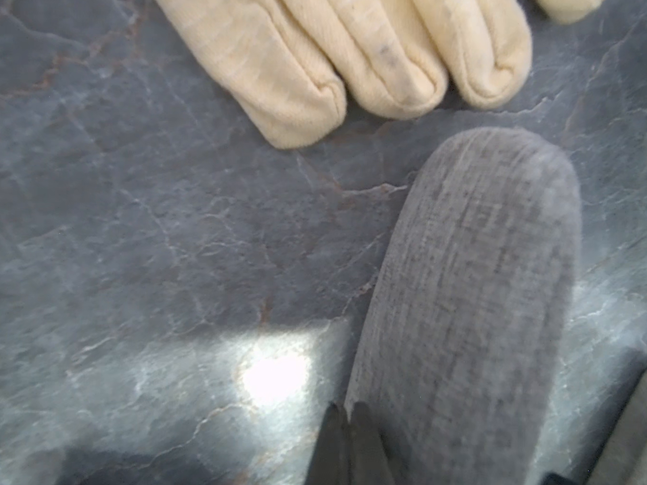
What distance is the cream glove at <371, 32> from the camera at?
Depth: 8.6 centimetres.
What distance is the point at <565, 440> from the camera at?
Depth: 16.5 centimetres.
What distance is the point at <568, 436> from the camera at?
Depth: 16.5 centimetres.
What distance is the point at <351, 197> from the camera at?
Depth: 11.0 centimetres.
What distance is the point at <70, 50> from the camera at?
Depth: 8.6 centimetres.
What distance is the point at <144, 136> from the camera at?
Depth: 9.4 centimetres.
